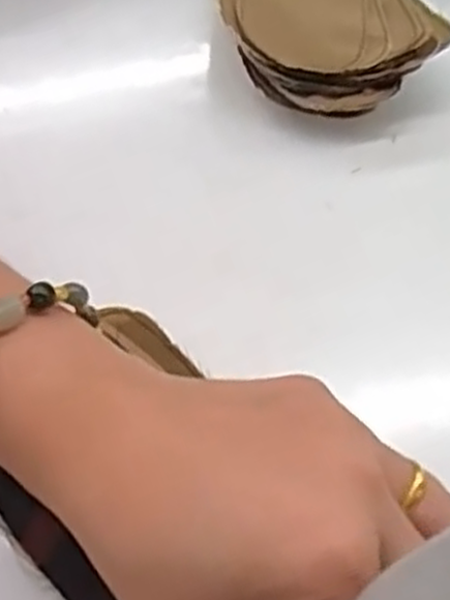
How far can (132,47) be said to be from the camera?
426mm

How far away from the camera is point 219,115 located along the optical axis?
41.8 cm

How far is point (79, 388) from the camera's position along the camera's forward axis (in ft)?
0.808

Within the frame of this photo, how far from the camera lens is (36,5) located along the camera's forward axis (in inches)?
17.18

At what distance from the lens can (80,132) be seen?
1.348 ft

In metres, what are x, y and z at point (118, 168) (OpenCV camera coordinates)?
(-0.059, -0.073, 0.418)

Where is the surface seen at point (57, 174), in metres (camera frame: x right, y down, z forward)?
(-0.091, -0.069, 0.413)

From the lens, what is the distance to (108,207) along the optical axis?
0.422 m

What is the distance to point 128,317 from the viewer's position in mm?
317

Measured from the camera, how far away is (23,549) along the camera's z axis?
284 millimetres

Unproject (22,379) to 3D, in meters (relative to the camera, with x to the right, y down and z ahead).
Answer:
(-0.063, 0.024, 0.243)

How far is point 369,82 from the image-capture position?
39.1cm
